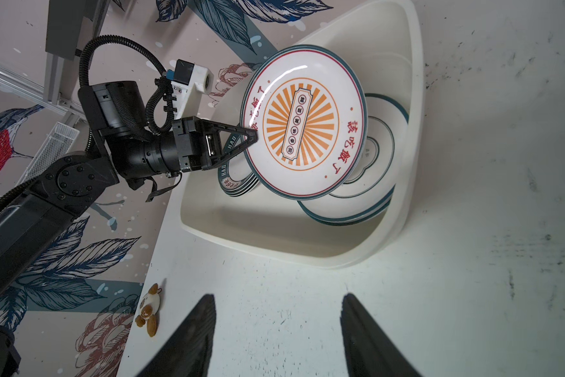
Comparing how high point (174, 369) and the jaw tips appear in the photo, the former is lower.
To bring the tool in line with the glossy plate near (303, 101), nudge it right.
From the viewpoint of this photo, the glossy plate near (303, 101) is 27.9 centimetres away.
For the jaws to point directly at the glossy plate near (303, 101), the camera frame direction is up.
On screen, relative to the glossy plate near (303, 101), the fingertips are lower.
